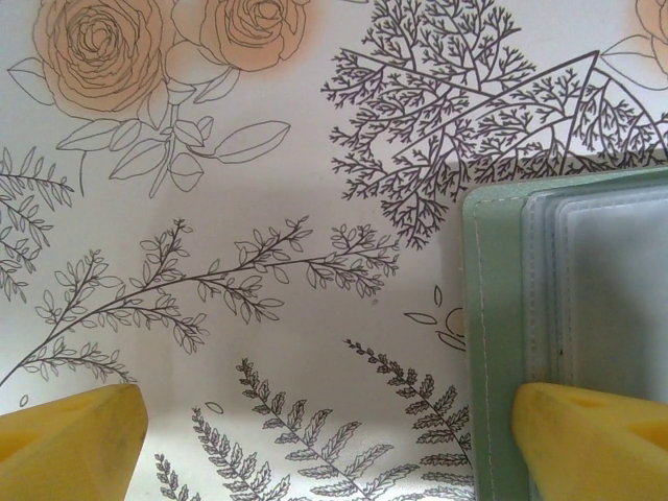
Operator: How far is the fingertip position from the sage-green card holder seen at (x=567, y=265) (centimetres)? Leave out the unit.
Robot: 5.9
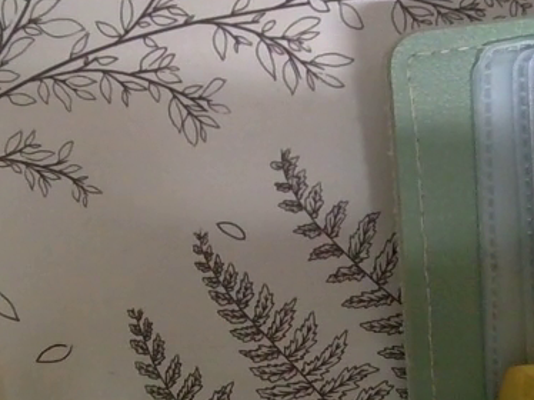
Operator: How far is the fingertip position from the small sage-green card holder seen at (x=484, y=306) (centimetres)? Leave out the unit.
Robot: 3.9
